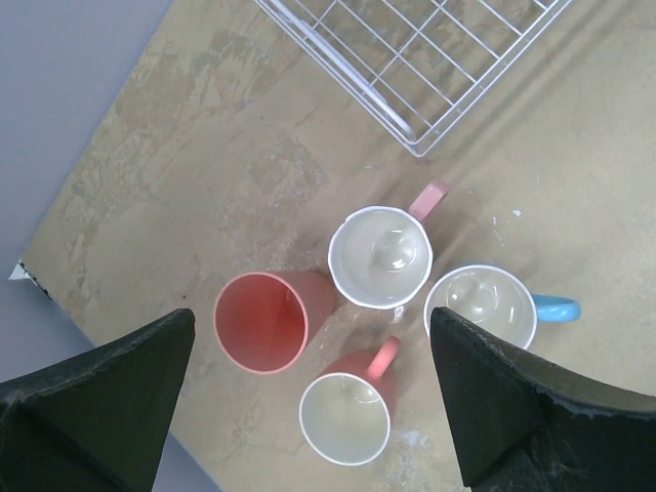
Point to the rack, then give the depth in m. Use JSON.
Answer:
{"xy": [412, 134], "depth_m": 0.409}

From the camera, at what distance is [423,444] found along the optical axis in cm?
42.9

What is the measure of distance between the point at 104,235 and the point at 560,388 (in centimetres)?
58.3

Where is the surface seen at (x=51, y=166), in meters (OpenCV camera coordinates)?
(-0.376, -0.111, 0.527)

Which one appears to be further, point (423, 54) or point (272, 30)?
point (272, 30)

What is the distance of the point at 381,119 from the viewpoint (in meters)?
0.421

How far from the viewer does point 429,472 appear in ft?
1.406

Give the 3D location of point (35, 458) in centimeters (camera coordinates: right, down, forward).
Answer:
(-5.2, 3.6, 6.9)

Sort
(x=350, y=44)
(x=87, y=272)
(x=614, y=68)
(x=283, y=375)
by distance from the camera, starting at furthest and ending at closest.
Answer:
(x=87, y=272), (x=283, y=375), (x=350, y=44), (x=614, y=68)

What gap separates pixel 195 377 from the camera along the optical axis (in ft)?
1.660

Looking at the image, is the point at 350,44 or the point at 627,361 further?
the point at 350,44

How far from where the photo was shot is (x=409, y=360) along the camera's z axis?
0.428m

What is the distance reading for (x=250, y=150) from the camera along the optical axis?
0.467 metres

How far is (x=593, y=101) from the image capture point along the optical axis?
0.367m

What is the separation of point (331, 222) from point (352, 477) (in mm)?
292

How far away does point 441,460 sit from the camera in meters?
0.425

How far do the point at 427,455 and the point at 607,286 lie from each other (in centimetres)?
25.1

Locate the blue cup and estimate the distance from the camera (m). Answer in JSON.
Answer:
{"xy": [480, 308], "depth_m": 0.405}

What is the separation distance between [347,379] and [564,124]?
0.341 metres
